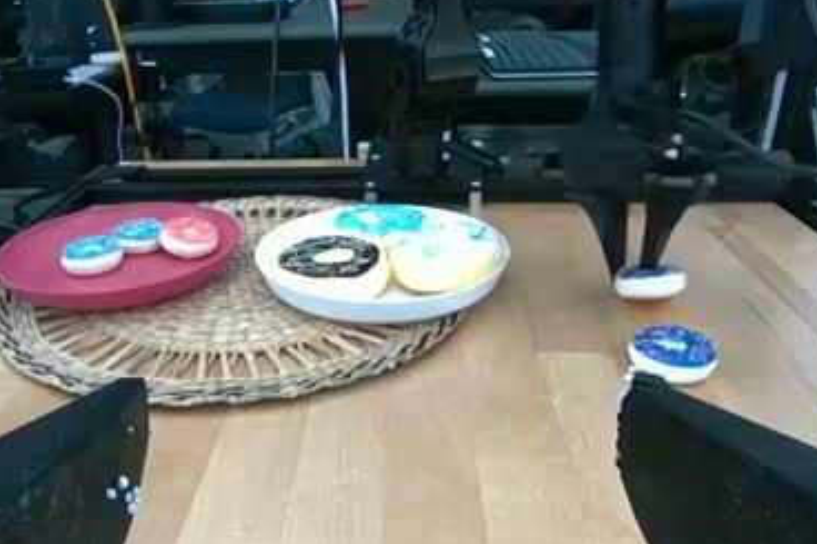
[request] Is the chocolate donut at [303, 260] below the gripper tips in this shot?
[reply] No.
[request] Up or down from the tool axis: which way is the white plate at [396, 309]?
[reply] In the gripper's own frame, pointing straight at the white plate at [396, 309] requires the gripper to move down.
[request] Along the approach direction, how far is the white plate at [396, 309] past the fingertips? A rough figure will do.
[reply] About 35 cm along the axis.
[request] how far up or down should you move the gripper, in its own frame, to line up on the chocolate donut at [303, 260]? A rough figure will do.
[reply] In the gripper's own frame, the vertical correction needed to align with the chocolate donut at [303, 260] is 11 cm down.
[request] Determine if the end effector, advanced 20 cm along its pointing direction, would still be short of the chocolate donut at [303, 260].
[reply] Yes
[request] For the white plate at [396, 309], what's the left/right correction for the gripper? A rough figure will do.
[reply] Roughly 4 cm to the right for the white plate at [396, 309].
